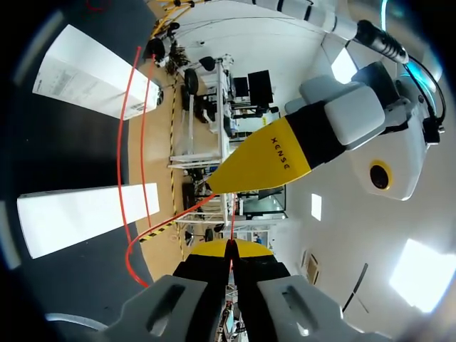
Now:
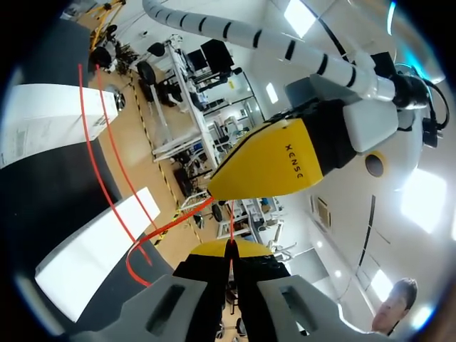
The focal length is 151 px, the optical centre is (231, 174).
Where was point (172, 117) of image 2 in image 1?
[200, 133]
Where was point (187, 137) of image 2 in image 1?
[206, 157]
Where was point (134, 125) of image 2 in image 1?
[163, 125]
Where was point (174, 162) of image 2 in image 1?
[186, 174]
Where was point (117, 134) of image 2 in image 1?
[147, 126]
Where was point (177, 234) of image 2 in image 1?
[164, 241]
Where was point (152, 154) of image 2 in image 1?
[168, 159]
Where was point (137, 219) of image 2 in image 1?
[136, 208]
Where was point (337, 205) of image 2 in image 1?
[328, 266]
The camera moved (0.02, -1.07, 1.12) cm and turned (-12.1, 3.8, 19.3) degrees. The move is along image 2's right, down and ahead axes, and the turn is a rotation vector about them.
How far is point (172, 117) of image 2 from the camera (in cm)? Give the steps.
Match in image 1: (200, 133)
Lens distortion: too large to triangulate
Depth ≈ 285.0 cm
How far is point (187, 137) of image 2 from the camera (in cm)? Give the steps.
Match in image 1: (206, 157)
Lens distortion: small
With the camera's turn undone = (206, 157) rotated by (12.1, -3.8, -19.3) degrees = (184, 135)
Disparity in x = 184 - 187 = -3 px, too small to triangulate
Depth ≈ 166.7 cm
